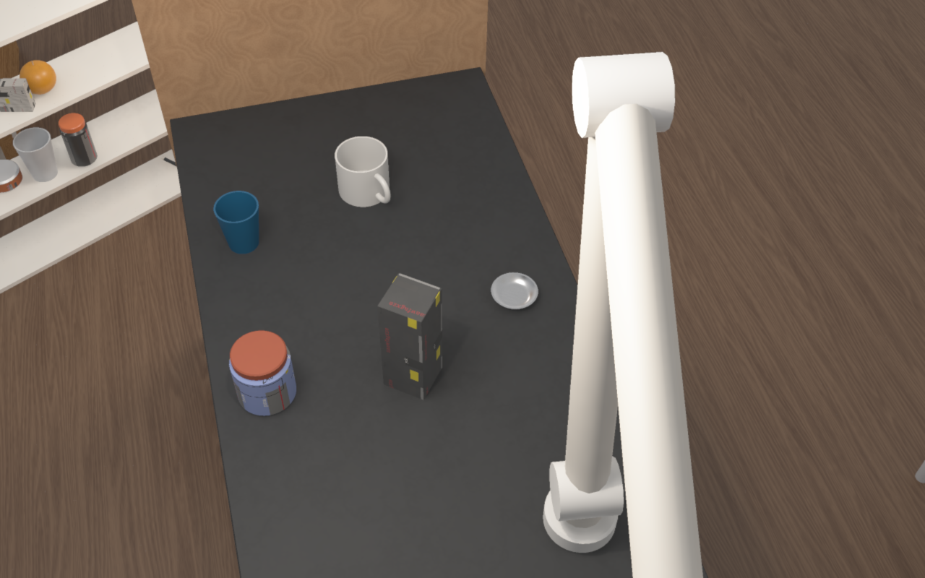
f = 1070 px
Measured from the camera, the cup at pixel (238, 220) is 1.82m away.
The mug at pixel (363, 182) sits 1.84m from the camera.
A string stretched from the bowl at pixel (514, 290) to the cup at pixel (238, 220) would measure 0.49m.
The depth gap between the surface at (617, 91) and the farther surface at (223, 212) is 0.77m.
